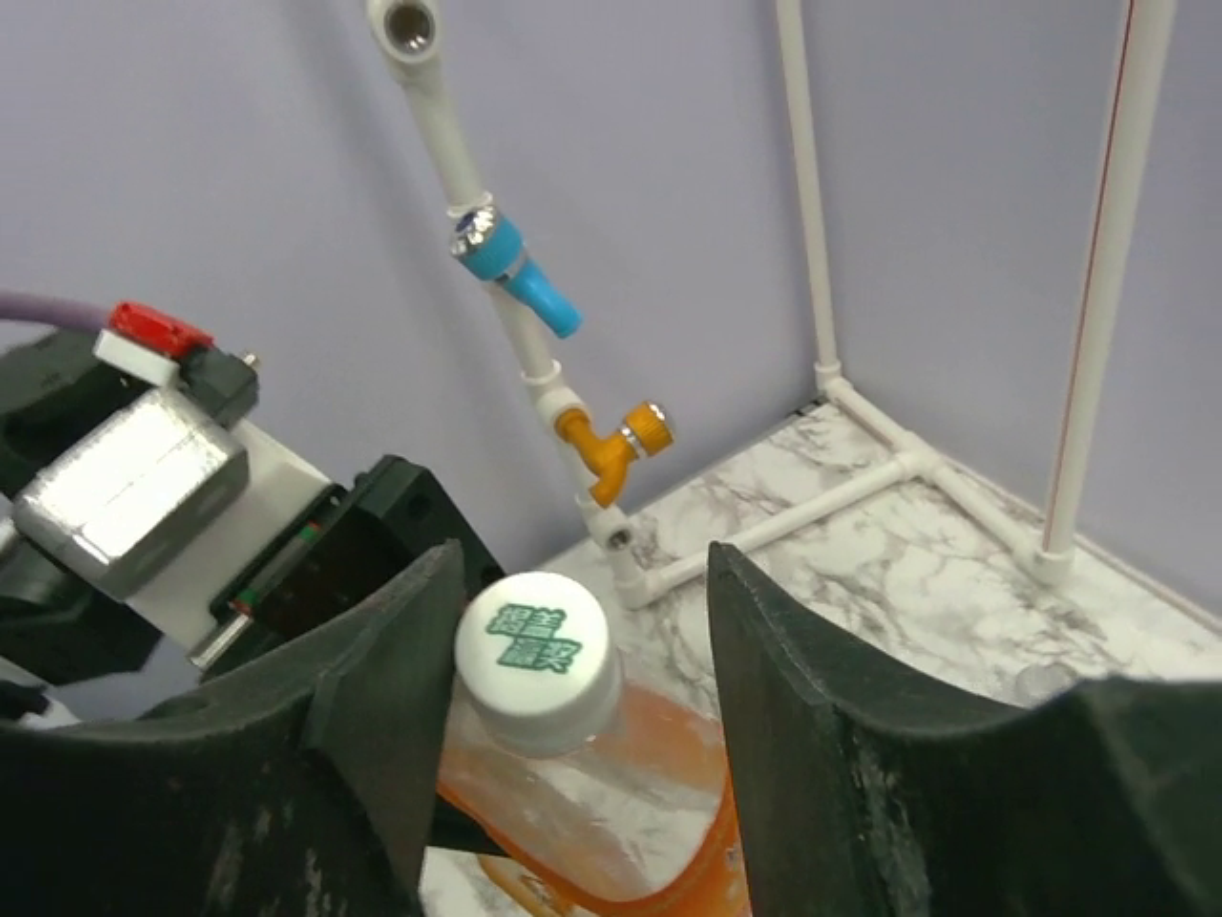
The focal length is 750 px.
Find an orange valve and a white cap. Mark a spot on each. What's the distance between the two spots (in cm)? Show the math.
Orange valve: pixel (646, 430), depth ~ 55.9 cm
White cap: pixel (537, 658), depth ~ 13.6 cm
Gap in the image plane ~ 7.0 cm
Depth gap = 55.9 - 13.6 = 42.3 cm
Distance = sqrt(gap in the image plane**2 + depth gap**2) = sqrt(7.0**2 + 42.3**2) = 42.9 cm
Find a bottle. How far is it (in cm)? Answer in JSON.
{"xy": [592, 774], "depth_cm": 17.3}
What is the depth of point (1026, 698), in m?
0.65
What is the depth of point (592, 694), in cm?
13.5
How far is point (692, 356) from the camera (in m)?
0.90
